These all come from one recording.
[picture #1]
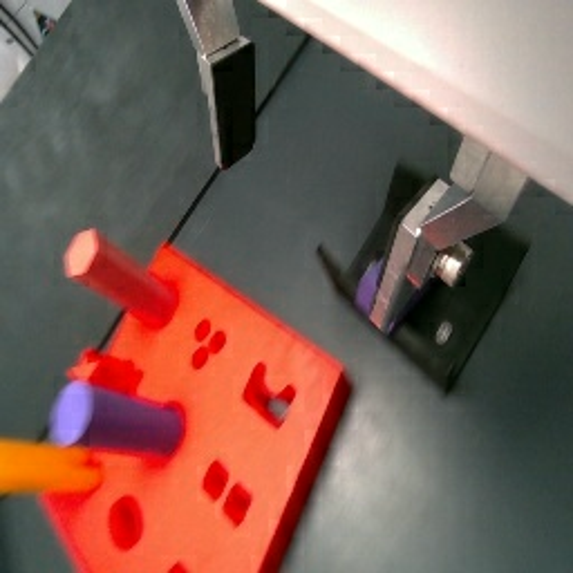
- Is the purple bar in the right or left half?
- left
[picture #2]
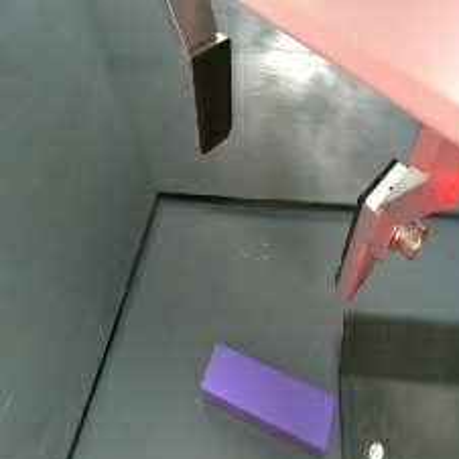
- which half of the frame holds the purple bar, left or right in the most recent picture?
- right
